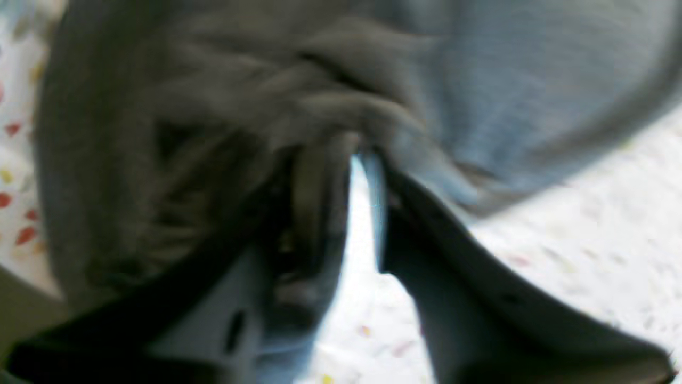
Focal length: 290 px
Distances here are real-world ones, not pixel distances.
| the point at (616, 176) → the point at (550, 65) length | 10.6 centimeters |
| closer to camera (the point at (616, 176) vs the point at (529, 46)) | the point at (529, 46) |
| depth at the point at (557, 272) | 21.4 centimeters |
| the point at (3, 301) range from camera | 16.3 centimeters |
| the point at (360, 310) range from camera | 19.9 centimeters |
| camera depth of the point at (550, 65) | 14.8 centimeters |
